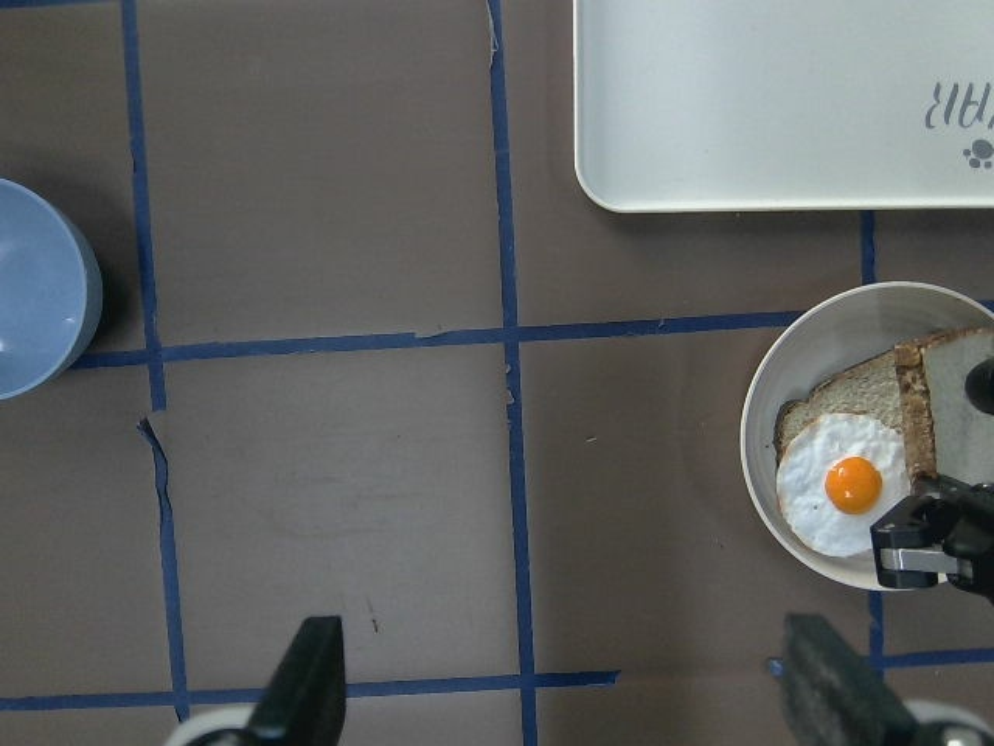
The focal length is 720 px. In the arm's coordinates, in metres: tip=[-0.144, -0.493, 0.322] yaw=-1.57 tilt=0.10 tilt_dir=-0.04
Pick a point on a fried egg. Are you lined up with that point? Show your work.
Fried egg: pixel (841, 474)
Going straight down, the gripper lands at: (522, 456)
Error right in the picture ≈ 0.201 m
Error up in the picture ≈ -0.011 m
Picture right, in the arm's axes = (cos(yaw), sin(yaw)) = (cos(-1.57), sin(-1.57)) = (0.001, -1.000)
Picture up, in the arm's axes = (-sin(yaw), cos(yaw)) = (1.000, 0.001)
Move = error right * picture right + error up * picture up = 0.201 * (0.001, -1.000) + (-0.011) * (1.000, 0.001) = (-0.011, -0.201) m
Target = tip + move = (-0.144, -0.493) + (-0.011, -0.201) = (-0.155, -0.694) m
Distance to move = sqrt((-0.011)^2 + (-0.201)^2) = 0.201 m
Lined up (within 0.02 m)? 0.201 >= 0.02, so no
